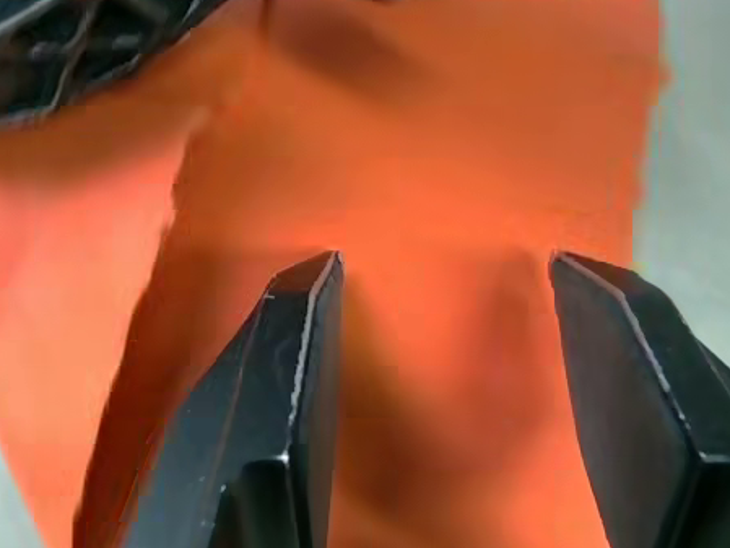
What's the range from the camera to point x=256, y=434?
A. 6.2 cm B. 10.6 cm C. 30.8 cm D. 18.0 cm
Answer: A.
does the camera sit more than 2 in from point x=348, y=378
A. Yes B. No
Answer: A.
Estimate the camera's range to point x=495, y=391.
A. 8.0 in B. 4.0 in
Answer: B.
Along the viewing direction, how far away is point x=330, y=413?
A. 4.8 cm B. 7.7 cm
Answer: B.
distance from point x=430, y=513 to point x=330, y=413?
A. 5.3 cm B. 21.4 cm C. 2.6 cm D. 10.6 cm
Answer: C.
